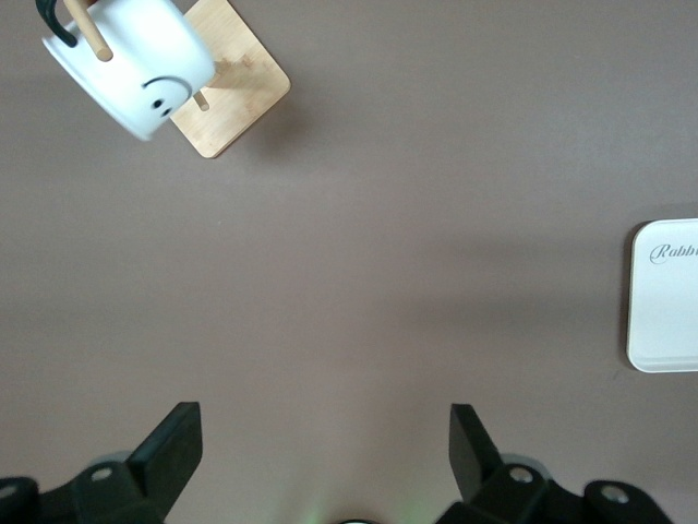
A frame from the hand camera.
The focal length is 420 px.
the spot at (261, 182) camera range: 59.6cm
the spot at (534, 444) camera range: 64.5cm
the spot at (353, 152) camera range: 58.3cm
